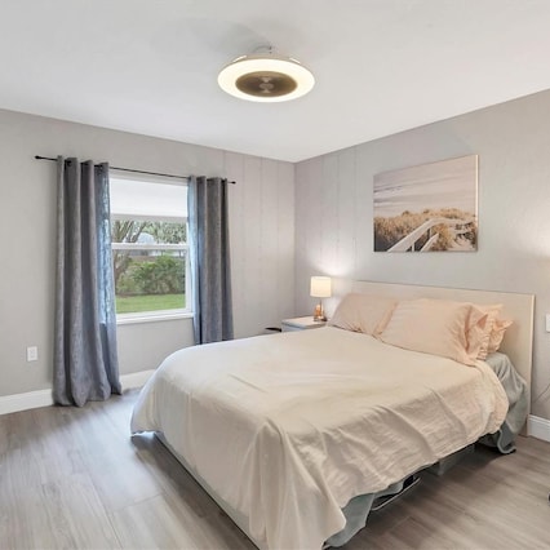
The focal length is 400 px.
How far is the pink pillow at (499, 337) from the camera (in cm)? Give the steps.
Opposite edges: (505, 319), (488, 353)
Physical span ≈ 27.5 cm
Span in the image = √((505 - 488)² + (353 - 319)²) = 38 px
Distance from the camera = focal length · physical span / span in the image = 400 · 27.5 / 38 = 289.5 cm
